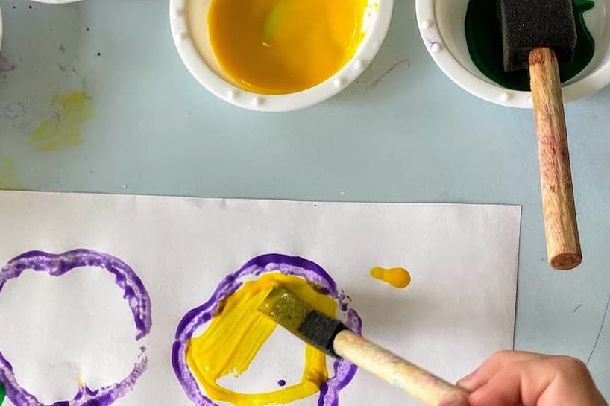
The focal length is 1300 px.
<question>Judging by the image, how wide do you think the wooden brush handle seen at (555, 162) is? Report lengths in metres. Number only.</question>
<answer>0.013</answer>
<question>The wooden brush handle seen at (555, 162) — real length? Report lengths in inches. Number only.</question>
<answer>3.7</answer>
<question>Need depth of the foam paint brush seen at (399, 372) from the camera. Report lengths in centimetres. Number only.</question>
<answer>54.6</answer>
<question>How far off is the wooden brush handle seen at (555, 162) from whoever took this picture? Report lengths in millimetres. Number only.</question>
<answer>553</answer>
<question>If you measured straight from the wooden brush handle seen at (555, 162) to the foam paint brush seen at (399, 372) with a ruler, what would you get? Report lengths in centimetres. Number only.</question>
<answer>11.2</answer>
